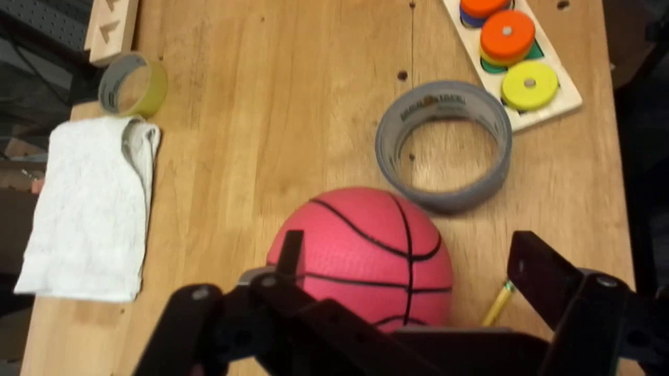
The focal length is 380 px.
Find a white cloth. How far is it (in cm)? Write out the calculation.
Position in the image: (93, 208)
Opposite edges: (76, 299), (100, 117)
Apparent span = sqrt((100 - 76)**2 + (299 - 117)**2) = 184 px
Actual span ~ 20.9 cm
Distance = focal length * actual span / apparent span = 380 * 20.9 / 184 = 43.2 cm
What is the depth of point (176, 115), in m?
0.429
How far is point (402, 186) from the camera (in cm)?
27.4
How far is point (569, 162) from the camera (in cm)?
26.9
